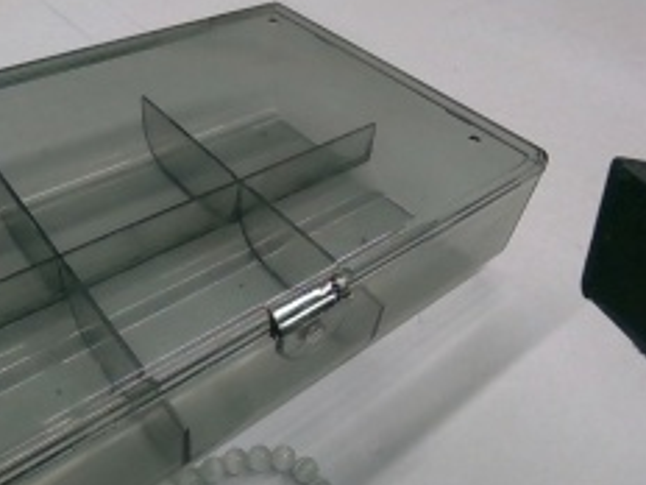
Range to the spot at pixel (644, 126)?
Around 29.3 centimeters.

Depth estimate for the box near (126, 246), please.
17.6 centimeters or so.

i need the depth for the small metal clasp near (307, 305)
About 12.3 centimeters.

